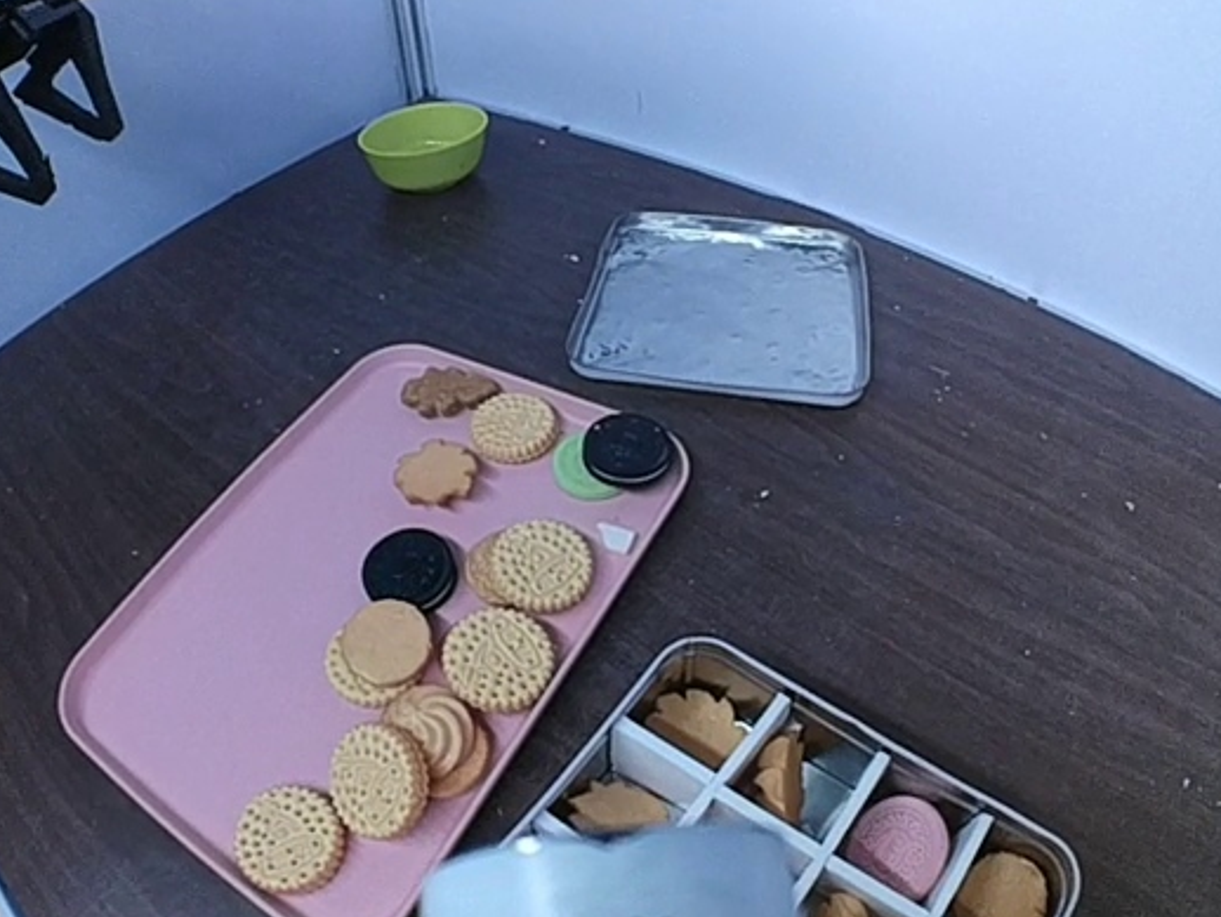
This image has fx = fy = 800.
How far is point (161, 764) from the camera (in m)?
0.316
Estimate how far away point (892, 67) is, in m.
0.517
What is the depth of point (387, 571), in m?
0.374
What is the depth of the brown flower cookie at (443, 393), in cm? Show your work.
Actual span ≈ 5.5 cm
Edges: (401, 393), (493, 393)
Span in the image = 493 − 401 = 92 px
Distance = focal length × actual span ÷ span in the image = 800 × 5.5 ÷ 92 = 47.8 cm
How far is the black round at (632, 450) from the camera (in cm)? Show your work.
Actual span ≈ 4.6 cm
Edges: (583, 450), (672, 450)
Span in the image = 672 − 583 = 89 px
Distance = focal length × actual span ÷ span in the image = 800 × 4.6 ÷ 89 = 41.3 cm
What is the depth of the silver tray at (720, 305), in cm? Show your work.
Actual span ≈ 18.8 cm
Edges: (591, 289), (867, 322)
Span in the image = √((867 − 591)² + (322 − 289)²) = 278 px
Distance = focal length × actual span ÷ span in the image = 800 × 18.8 ÷ 278 = 54.1 cm
